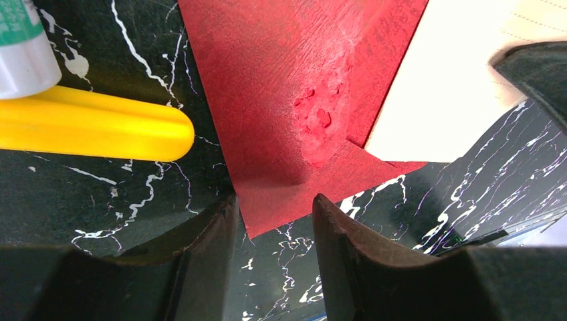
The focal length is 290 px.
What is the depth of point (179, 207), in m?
0.140
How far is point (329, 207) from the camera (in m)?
0.119
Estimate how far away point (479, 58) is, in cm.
13.6
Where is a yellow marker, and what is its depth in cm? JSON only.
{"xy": [65, 120], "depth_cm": 7.7}
